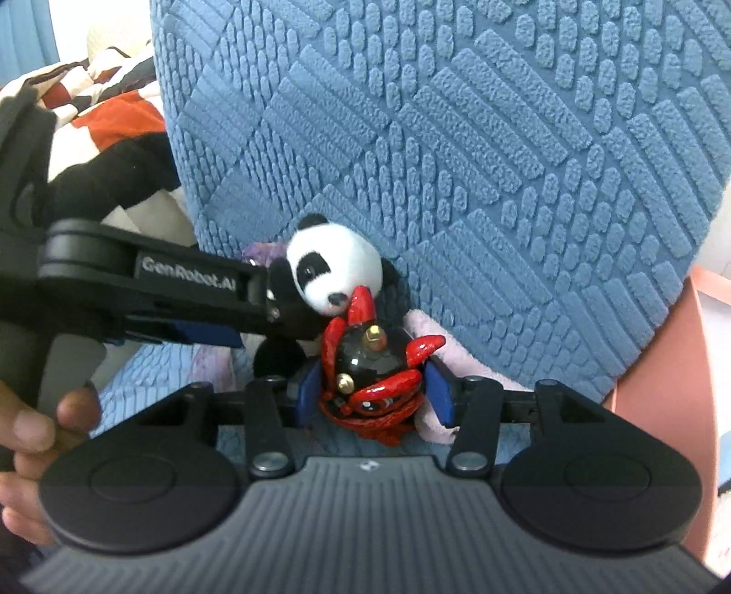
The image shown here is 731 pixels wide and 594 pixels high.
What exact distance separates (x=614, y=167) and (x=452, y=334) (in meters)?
0.137

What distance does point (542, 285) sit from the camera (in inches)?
5.73

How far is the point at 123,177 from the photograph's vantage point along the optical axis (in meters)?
0.224

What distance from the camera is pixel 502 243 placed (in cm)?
14.7

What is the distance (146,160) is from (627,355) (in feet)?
1.222

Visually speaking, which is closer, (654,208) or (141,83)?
(654,208)

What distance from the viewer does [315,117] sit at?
0.519ft

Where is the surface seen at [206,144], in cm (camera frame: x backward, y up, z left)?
(-20.8, 9.8, 11.6)

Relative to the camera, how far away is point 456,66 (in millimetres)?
110

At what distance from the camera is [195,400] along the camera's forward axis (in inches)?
2.98

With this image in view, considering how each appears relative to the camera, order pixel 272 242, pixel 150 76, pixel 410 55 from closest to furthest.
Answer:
pixel 410 55, pixel 272 242, pixel 150 76

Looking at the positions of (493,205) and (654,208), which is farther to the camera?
(493,205)

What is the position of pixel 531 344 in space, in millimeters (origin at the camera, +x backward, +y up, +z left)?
(-168, -35, -88)

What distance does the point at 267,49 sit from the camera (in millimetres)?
142

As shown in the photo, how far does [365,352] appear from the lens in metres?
0.121

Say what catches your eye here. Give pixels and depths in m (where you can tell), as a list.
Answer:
- red-and-black figurine (370, 365): 0.118 m
- pink box (662, 365)

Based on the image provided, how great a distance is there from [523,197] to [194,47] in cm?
21.5
